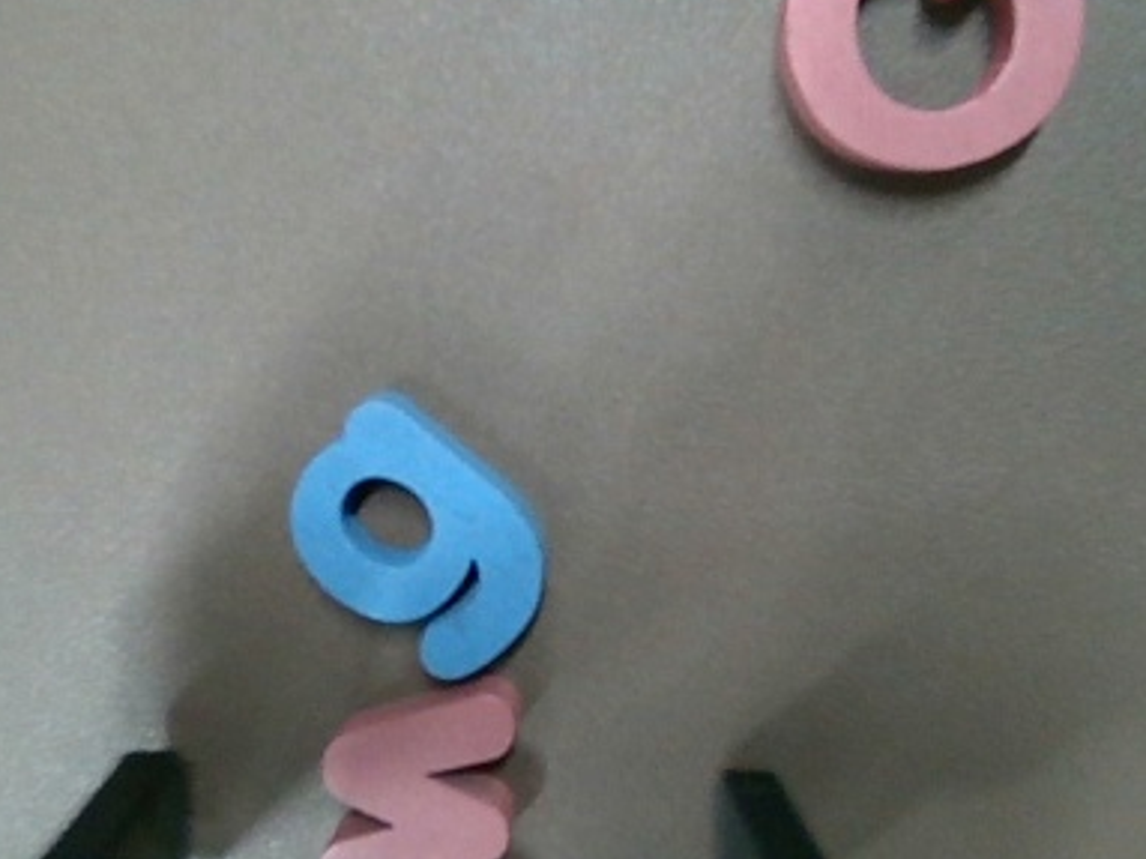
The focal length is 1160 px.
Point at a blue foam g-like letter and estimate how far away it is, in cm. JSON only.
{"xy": [474, 579], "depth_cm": 14.4}
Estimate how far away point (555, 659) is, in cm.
14.8
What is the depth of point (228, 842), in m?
0.15
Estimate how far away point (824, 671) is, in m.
0.14
